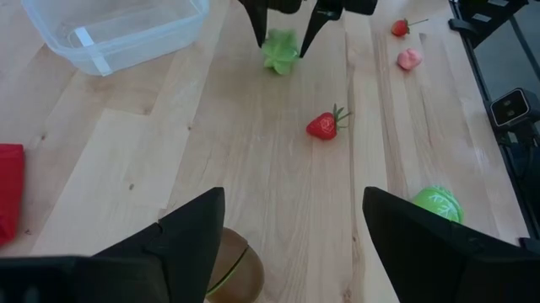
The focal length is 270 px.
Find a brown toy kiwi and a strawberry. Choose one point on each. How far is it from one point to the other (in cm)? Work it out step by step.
Brown toy kiwi: pixel (237, 278), depth ≈ 20.4 cm
Strawberry: pixel (323, 127), depth ≈ 31.1 cm
Gap across the image ≈ 14.9 cm
Depth gap = 31.1 - 20.4 = 10.7 cm
Distance = √(gap across the image² + depth gap²) = √(14.9² + 10.7²) = 18.3 cm
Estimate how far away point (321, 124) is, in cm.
31.2
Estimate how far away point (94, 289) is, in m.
0.039
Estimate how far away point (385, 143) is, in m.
0.348
